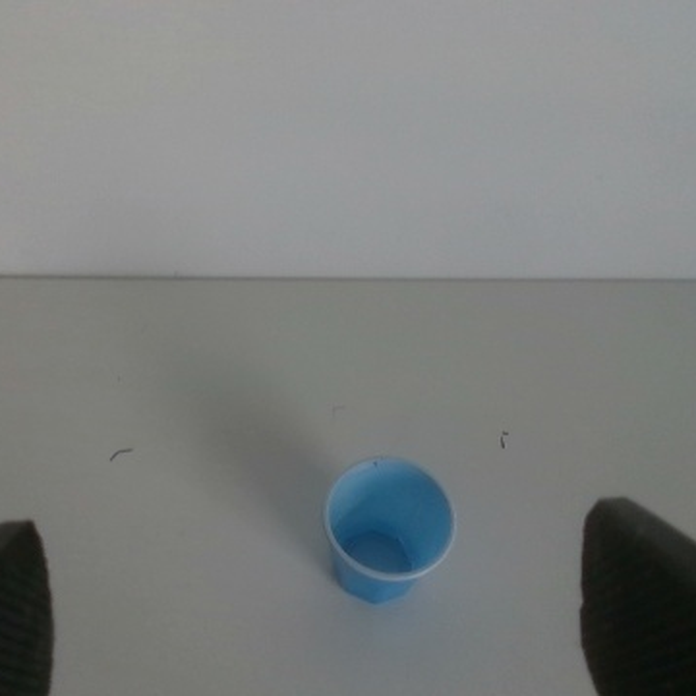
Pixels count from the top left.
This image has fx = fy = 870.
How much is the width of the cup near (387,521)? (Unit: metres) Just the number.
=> 0.076
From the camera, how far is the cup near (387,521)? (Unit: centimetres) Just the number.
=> 52.0
